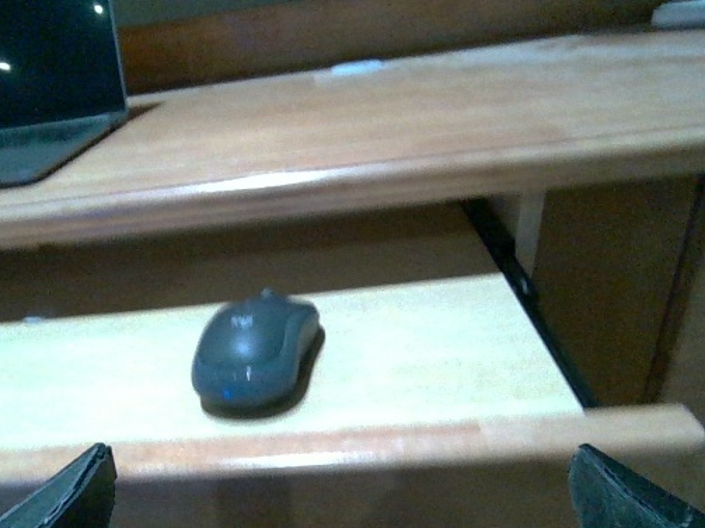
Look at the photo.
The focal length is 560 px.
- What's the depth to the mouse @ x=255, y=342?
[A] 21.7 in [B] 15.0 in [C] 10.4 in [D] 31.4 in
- C
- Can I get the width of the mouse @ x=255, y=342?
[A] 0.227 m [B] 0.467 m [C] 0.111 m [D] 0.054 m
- D
